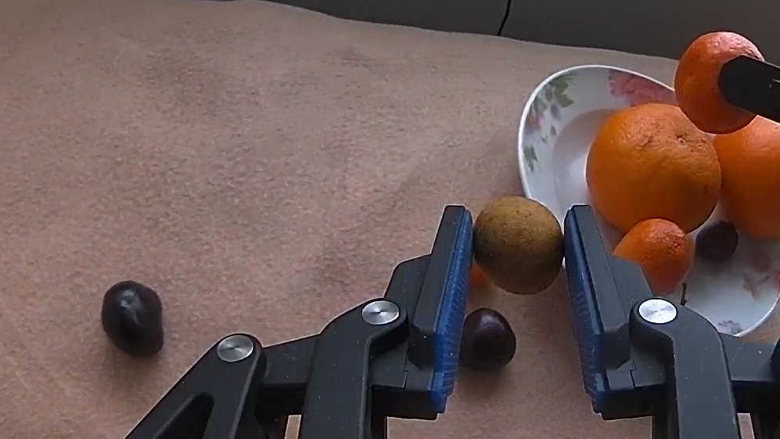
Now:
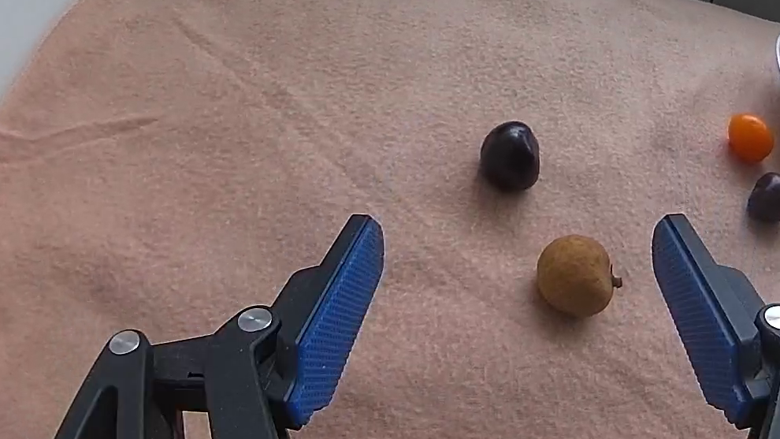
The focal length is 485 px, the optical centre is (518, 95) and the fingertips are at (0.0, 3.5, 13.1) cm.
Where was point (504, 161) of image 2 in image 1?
[118, 331]
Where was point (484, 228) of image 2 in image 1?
[117, 398]
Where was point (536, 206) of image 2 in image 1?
[168, 372]
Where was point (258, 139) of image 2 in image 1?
out of view
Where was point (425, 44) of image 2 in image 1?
[75, 164]
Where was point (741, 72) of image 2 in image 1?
[485, 139]
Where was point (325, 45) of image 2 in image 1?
out of view
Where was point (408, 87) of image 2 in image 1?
[52, 227]
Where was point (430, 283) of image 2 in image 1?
out of view
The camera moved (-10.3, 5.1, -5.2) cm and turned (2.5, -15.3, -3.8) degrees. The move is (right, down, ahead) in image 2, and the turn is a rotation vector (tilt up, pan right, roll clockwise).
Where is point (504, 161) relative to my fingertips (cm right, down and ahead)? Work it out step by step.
In image 1: (118, 331)
Lens distortion: too large to triangulate
Depth by eye ≈ 18.6 cm
Right of the camera = (x - centre x) · depth / focal length = (504 - 518) · 18.6 / 485 = -0.5 cm
Down from the camera = (y - centre y) · depth / focal length = (161 - 95) · 18.6 / 485 = 2.5 cm
From the fingertips = (right, down, depth) - fingertips = (-0.5, 2.5, 18.6) - (0.0, 3.5, 13.1) = (-0.5, -1.0, 5.5) cm
Between the fingers? no
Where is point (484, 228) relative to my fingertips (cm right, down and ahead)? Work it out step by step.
In image 1: (117, 398)
Lens distortion: too large to triangulate
Depth by eye ≈ 17.8 cm
Right of the camera = (x - centre x) · depth / focal length = (484 - 518) · 17.8 / 485 = -1.2 cm
Down from the camera = (y - centre y) · depth / focal length = (228 - 95) · 17.8 / 485 = 4.9 cm
From the fingertips = (right, down, depth) - fingertips = (-1.2, 4.9, 17.8) - (0.0, 3.5, 13.1) = (-1.2, 1.4, 4.7) cm
Between the fingers? no
